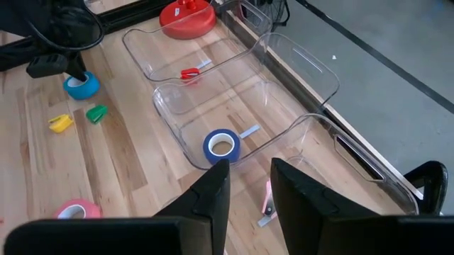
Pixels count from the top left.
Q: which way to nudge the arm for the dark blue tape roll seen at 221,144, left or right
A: The answer is left.
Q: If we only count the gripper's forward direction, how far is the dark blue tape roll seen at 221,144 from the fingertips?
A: It's 26.6cm.
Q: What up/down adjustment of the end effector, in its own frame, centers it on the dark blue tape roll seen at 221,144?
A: It's 11.2cm down.
